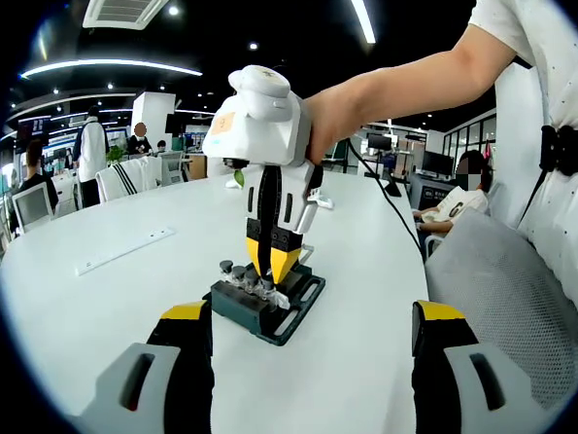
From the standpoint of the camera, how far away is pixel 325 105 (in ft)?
0.546

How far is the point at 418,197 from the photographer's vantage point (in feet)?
7.655

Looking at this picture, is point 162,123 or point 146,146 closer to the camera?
point 146,146

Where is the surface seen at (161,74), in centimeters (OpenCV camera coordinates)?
(-311.9, -332.1, 327.6)

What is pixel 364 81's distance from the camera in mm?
151

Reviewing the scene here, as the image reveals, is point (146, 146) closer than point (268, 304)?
No

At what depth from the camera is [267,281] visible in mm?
221

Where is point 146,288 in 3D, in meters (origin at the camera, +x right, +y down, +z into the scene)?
(-0.239, 0.116, 0.265)

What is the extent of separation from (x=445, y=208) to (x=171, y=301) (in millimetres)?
1352

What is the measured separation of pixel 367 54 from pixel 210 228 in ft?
12.602

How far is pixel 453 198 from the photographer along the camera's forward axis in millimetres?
959

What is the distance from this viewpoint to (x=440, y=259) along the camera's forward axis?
0.328 meters

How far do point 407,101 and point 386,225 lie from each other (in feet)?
1.709

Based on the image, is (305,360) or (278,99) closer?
(278,99)

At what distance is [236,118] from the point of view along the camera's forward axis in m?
0.128

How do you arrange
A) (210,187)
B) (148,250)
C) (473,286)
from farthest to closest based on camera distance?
(210,187) → (148,250) → (473,286)

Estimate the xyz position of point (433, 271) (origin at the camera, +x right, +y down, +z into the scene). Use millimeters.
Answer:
(291, 111, 331)

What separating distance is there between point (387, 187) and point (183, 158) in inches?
121.22

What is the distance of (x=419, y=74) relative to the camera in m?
0.129

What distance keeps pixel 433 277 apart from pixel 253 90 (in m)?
0.424

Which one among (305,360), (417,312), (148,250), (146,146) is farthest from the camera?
(146,146)

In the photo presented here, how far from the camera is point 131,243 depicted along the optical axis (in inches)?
15.30

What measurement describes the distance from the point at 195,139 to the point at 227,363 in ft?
21.892
